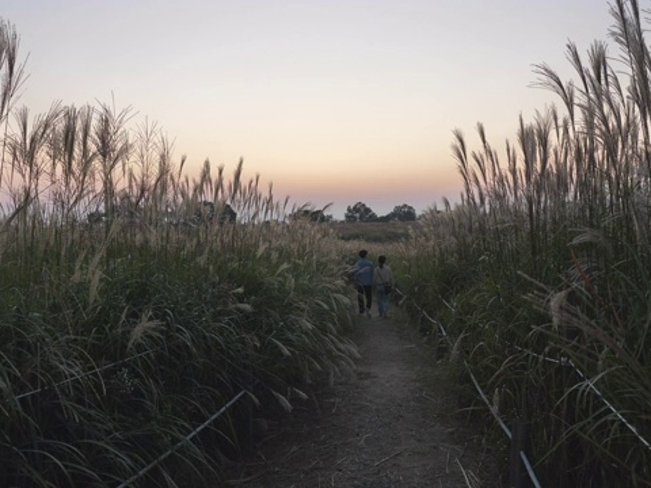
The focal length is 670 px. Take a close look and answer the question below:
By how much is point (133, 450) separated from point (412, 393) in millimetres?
3588

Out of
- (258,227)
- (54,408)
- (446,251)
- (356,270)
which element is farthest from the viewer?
(356,270)

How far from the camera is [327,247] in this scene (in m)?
12.9

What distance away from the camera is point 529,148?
190 inches

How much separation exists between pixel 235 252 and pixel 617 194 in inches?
152

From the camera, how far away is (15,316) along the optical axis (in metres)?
2.95

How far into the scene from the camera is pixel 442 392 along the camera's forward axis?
6.07m

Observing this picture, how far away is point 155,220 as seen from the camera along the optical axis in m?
5.88

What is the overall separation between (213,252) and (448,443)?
2.59 metres

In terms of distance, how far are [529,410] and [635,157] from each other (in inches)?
60.3

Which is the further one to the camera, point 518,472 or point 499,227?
point 499,227

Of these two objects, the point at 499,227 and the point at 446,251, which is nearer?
the point at 499,227

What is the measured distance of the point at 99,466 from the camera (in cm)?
307

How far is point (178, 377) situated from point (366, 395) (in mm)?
2798

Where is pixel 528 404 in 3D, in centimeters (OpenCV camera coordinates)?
(117, 92, 384)

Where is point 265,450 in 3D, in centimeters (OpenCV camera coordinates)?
(-45, 153, 495)

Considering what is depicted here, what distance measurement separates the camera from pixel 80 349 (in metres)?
3.11

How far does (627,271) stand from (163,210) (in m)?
4.09

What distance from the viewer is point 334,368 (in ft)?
20.7

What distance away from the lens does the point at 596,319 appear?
3.25m

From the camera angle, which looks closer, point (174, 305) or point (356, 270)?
point (174, 305)

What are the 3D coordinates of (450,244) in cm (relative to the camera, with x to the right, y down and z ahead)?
(180, 1, 958)

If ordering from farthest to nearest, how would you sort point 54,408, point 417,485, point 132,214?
point 132,214, point 417,485, point 54,408
